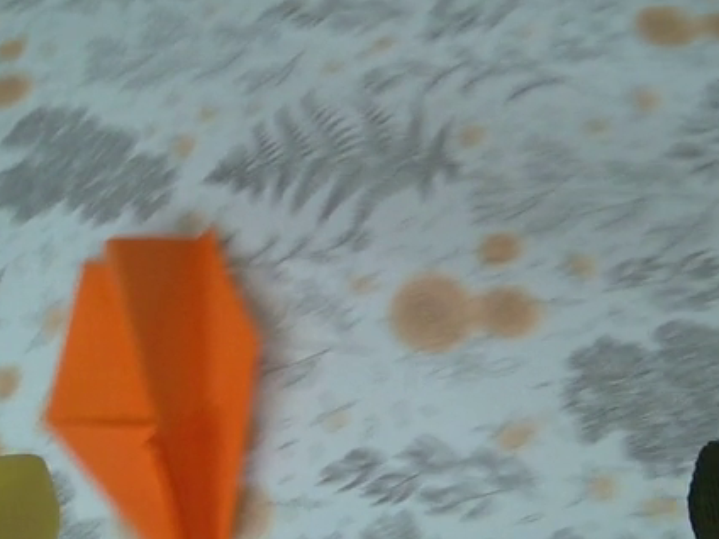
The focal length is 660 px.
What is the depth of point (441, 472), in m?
0.329
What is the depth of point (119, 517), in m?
0.326
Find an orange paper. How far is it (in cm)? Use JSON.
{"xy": [151, 395], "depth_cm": 31.2}
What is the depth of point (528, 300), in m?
0.368
